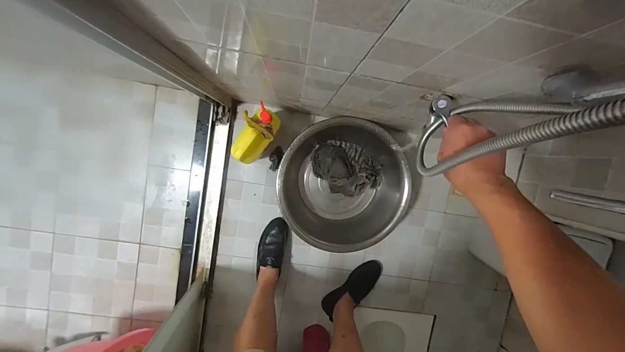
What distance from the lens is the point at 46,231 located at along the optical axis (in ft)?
3.125

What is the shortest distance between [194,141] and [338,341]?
2.733ft

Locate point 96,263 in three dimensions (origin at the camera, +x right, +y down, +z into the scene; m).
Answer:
(-0.785, 0.317, 0.968)

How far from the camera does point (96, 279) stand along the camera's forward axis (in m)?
0.979

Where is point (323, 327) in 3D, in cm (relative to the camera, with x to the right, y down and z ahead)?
(4.5, 61.2, 107.6)

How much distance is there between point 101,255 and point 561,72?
1305 mm

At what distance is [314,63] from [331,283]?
0.922 meters

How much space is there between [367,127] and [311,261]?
58.2 centimetres

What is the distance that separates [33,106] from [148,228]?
1.915 feet

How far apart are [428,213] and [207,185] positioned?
3.126ft

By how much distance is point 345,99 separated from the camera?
0.667 meters

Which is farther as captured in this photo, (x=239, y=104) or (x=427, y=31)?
(x=239, y=104)

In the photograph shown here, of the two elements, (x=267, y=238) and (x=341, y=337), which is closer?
(x=341, y=337)

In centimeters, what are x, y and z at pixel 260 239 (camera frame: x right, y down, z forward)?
(-20.3, 24.9, 104.1)

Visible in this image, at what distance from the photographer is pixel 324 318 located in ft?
3.545

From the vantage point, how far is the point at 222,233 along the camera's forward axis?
102.5 centimetres

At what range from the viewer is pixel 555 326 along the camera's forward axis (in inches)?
9.42

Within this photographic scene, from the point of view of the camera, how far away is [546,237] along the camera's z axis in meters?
0.281

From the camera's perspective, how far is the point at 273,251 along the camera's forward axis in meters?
0.994

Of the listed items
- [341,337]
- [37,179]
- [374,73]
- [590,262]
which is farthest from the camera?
[37,179]

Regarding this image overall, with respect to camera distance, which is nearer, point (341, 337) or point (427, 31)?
point (427, 31)

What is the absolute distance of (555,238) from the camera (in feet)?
0.914

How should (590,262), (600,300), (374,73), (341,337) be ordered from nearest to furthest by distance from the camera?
1. (600,300)
2. (590,262)
3. (374,73)
4. (341,337)
